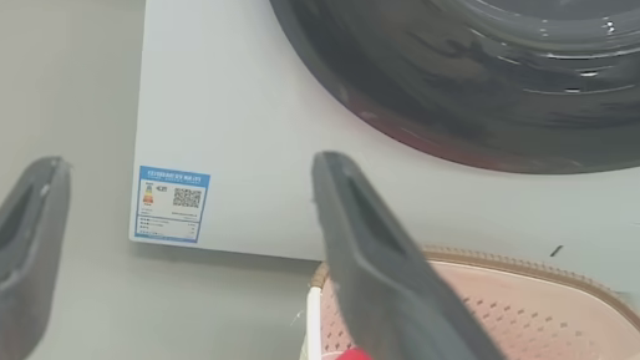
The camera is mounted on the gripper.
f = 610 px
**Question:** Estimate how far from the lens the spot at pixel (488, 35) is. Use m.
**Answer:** I'd say 0.491 meters.

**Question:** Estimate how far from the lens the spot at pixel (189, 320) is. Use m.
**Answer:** I'd say 0.648 meters.

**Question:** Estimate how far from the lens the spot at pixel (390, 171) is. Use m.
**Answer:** I'd say 0.606 meters.

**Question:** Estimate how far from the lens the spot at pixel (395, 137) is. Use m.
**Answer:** I'd say 0.525 meters.

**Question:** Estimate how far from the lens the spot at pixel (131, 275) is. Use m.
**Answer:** I'd say 0.665 meters.

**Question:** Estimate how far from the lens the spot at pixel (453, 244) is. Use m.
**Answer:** I'd say 0.704 meters.

